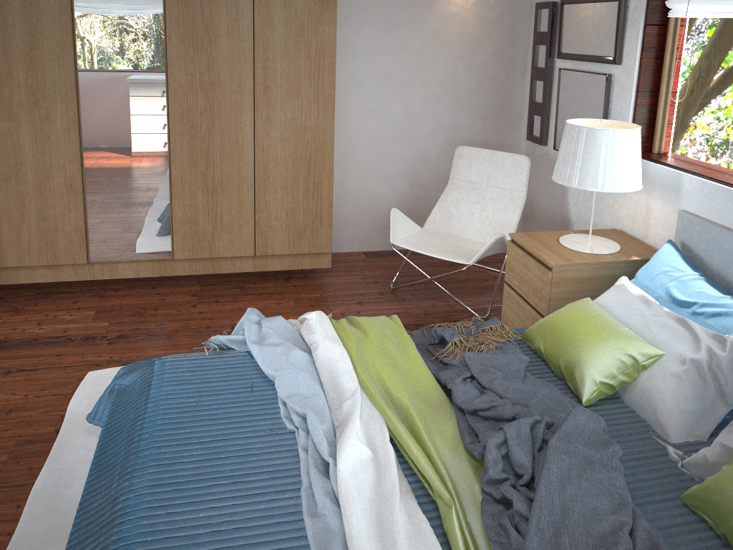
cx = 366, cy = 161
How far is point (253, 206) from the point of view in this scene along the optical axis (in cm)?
346

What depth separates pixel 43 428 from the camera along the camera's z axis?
2329mm

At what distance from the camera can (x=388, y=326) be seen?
2.40 meters

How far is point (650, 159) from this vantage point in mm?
3067

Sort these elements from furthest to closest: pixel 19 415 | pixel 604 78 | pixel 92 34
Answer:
pixel 604 78
pixel 92 34
pixel 19 415

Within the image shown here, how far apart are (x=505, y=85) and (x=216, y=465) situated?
319 centimetres

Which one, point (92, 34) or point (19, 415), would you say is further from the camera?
point (92, 34)

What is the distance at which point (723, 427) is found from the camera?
1970 mm

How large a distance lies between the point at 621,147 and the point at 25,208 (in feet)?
9.58

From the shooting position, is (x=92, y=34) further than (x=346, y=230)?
No

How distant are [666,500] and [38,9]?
3.20 m

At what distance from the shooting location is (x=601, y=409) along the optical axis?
2.05 m

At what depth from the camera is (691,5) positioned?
2873 millimetres

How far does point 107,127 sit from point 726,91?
2958 mm

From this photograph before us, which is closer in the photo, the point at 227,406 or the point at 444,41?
the point at 227,406

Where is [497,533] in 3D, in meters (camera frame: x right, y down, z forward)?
(0.29, 0.83, 1.40)

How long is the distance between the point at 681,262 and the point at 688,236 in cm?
21

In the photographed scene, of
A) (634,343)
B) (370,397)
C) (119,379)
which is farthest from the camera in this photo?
(119,379)

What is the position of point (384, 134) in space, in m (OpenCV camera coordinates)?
(0.12, -0.18, 4.15)

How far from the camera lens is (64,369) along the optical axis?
273 cm

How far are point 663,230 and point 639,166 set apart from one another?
383 mm

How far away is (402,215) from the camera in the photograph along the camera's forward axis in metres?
3.68

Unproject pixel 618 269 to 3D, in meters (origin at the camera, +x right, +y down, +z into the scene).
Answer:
(1.13, 0.49, 2.82)
